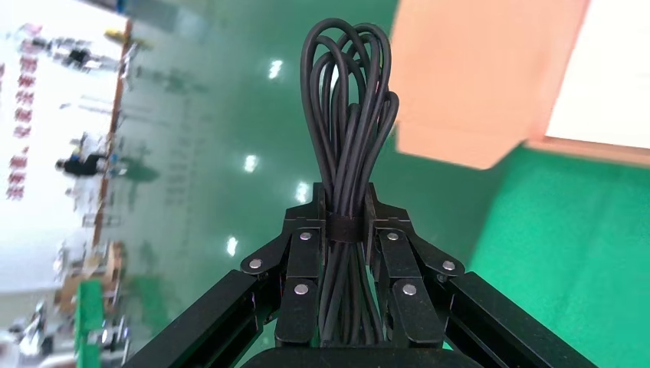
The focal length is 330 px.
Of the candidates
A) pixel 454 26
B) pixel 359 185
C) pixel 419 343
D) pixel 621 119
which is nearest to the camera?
pixel 419 343

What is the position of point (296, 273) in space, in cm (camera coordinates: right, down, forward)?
(-0.9, 2.6, 10.2)

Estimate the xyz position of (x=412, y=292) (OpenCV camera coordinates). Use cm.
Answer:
(2.4, 2.9, 9.4)

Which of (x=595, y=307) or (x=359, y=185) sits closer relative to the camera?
(x=359, y=185)

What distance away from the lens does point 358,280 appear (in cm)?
14.9

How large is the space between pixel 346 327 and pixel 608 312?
1.110 feet

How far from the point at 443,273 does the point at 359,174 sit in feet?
0.191

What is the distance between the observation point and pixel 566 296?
360mm

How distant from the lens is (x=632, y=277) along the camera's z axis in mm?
321

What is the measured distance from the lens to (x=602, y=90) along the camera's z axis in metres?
0.340

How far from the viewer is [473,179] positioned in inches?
17.27

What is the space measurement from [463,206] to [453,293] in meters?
0.375

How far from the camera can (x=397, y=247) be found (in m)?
0.115

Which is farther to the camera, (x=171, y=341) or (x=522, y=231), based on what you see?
(x=522, y=231)

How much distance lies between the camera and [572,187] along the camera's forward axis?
1.176 feet

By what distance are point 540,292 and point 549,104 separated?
213 mm

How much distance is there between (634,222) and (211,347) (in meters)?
0.406

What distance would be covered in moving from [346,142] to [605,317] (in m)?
0.366

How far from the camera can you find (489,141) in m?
0.408

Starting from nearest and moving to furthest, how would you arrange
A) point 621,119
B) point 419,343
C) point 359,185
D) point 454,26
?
point 419,343 → point 359,185 → point 621,119 → point 454,26

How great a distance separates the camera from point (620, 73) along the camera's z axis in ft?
1.086

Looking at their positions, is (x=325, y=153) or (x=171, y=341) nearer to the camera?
(x=171, y=341)

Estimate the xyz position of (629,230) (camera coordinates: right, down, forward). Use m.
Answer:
(0.298, 0.042, 0.324)
